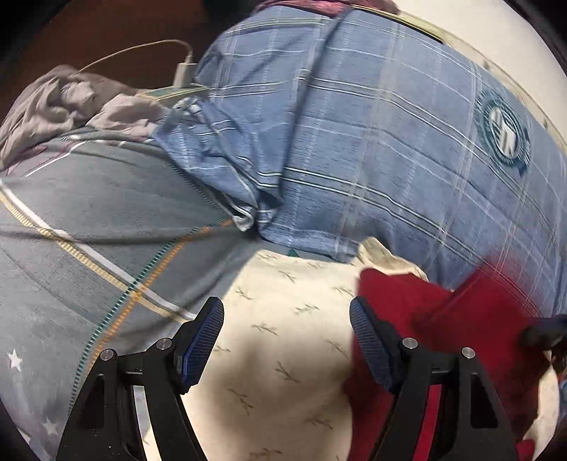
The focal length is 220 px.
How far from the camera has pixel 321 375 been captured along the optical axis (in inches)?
6.63

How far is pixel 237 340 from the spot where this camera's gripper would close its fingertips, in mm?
94

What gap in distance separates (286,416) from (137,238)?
0.20 m

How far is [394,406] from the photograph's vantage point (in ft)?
0.14

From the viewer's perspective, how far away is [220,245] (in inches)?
10.48

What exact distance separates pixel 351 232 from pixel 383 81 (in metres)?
0.24

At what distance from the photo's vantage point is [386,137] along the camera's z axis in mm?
260

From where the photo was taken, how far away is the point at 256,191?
11.40 inches

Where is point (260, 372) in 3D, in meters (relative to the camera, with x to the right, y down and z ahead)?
(-0.022, 0.112, 0.163)

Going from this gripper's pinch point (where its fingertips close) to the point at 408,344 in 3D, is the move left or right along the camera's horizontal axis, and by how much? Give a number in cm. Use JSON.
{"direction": "right", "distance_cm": 4.8}

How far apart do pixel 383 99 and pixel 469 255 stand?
0.28 meters

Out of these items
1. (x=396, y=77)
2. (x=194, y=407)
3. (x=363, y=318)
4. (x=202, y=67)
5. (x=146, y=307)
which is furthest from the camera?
(x=202, y=67)

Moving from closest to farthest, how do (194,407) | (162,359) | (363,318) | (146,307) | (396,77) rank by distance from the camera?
(162,359), (363,318), (194,407), (146,307), (396,77)

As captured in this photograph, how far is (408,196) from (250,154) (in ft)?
0.74

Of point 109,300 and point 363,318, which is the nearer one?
point 363,318

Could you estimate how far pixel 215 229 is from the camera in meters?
0.26

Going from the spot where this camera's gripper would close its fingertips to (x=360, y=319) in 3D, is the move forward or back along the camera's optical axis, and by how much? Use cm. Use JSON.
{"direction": "back", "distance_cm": 3.3}

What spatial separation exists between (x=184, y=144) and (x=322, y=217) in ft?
0.70

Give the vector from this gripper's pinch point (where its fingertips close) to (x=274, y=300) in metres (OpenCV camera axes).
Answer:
(-0.013, 0.029, 0.102)

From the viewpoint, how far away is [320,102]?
278mm

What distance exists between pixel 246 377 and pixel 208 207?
198mm

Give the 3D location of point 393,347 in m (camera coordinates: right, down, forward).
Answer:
(0.041, 0.041, 0.070)

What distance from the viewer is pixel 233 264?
278 mm

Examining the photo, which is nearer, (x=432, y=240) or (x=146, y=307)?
(x=146, y=307)

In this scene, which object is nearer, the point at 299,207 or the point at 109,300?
the point at 109,300

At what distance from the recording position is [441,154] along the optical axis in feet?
0.80

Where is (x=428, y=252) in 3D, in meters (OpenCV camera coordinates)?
(0.214, 0.016, 0.279)
